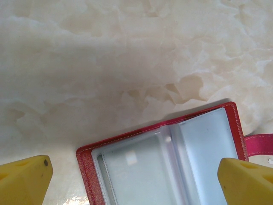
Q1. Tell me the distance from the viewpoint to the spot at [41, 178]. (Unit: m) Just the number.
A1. 0.085

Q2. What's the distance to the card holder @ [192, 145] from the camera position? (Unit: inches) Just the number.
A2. 6.2

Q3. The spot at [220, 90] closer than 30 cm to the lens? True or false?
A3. True

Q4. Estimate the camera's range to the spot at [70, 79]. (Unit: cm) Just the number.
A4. 13.9

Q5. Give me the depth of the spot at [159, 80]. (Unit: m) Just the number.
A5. 0.156

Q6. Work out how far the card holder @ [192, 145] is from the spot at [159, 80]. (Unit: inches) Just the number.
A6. 2.7

